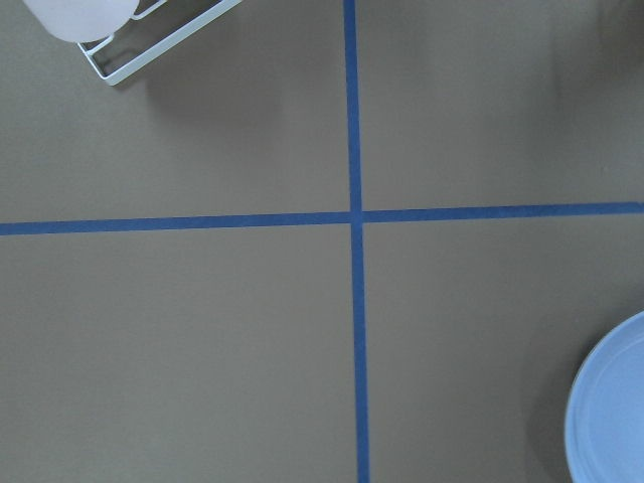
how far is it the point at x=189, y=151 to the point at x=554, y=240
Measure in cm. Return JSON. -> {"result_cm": 31}
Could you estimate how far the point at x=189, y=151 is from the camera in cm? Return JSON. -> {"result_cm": 39}
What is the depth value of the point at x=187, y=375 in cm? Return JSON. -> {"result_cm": 38}
